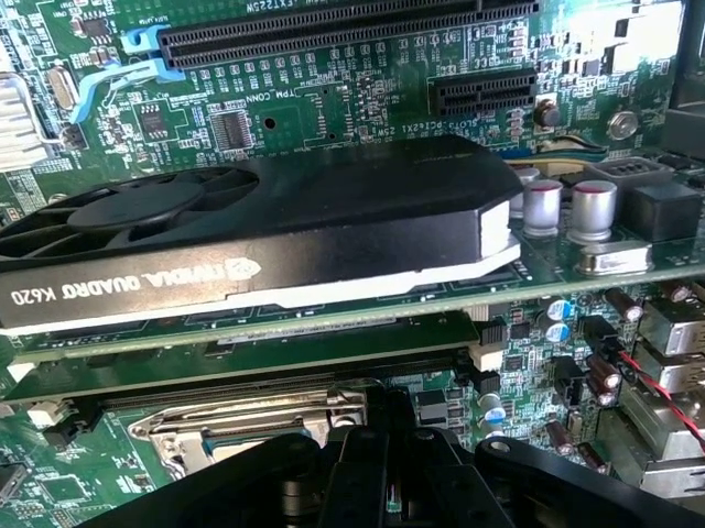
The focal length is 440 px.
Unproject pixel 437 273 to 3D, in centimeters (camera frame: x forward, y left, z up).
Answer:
(6.2, -1.2, -0.1)

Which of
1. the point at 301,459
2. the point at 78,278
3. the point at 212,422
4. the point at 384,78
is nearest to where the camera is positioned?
the point at 78,278

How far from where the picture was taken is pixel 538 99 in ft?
0.39

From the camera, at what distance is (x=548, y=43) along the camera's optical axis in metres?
0.11

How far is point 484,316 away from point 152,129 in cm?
10.8

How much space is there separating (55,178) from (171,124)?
3.9 centimetres

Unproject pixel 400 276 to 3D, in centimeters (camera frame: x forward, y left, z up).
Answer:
(6.3, -0.7, -0.1)

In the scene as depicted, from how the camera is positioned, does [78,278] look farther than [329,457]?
No

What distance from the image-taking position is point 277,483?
0.301 ft

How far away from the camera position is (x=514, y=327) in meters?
0.15

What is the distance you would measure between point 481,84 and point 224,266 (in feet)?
0.27

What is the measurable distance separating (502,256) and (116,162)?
111 mm

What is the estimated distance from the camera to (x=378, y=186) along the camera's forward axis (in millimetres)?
71

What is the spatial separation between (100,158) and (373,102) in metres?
0.08

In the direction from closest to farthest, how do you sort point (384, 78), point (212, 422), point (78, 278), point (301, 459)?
point (78, 278) → point (301, 459) → point (384, 78) → point (212, 422)

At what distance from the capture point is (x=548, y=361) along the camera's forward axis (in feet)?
0.53

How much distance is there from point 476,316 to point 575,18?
8.3 centimetres

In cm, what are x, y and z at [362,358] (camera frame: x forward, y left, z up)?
(11.7, -0.3, -2.4)

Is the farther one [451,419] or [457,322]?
[451,419]

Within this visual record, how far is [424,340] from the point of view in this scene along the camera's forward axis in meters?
0.12

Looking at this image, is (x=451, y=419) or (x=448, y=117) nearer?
(x=448, y=117)

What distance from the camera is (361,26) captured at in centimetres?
10.0

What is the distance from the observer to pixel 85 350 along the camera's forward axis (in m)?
0.07
